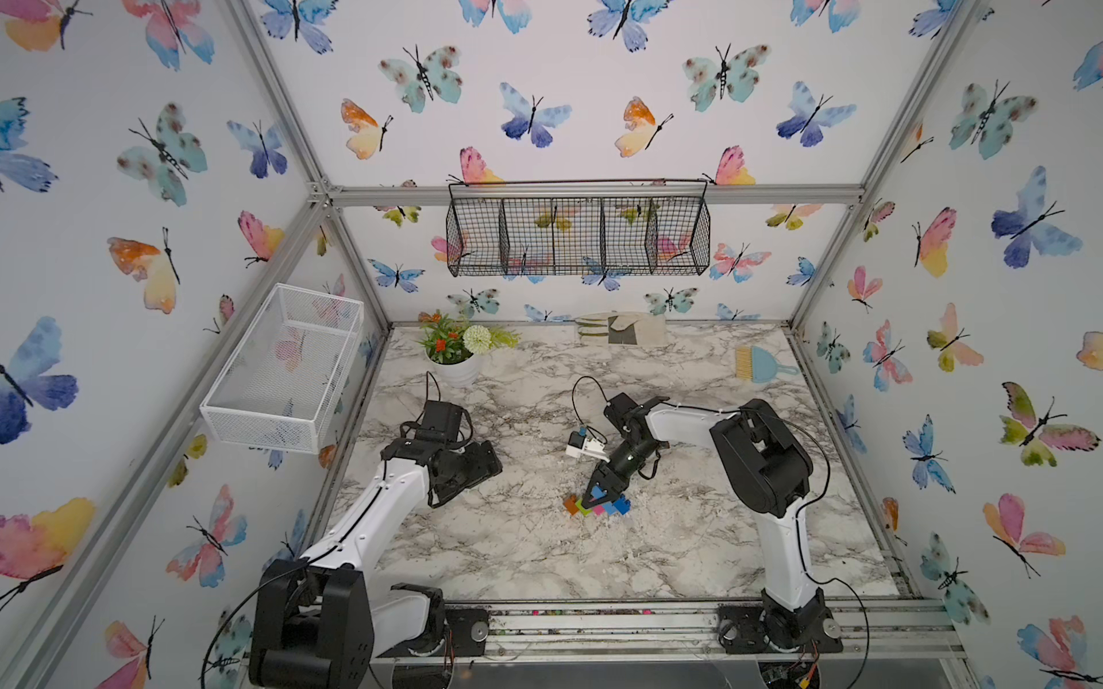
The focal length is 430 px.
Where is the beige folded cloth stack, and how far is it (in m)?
(646, 329), 1.226 m
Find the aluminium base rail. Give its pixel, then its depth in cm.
(612, 634), 76.4 cm
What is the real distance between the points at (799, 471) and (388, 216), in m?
0.98
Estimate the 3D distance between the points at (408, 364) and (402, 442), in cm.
57.4
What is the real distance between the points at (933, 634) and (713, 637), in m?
0.38
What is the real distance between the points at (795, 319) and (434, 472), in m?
1.09
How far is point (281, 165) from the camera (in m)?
0.85
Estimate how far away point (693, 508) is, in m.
0.90
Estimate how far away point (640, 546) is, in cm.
85.1
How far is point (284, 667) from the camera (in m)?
0.40
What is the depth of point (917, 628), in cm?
76.8
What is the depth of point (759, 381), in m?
1.11
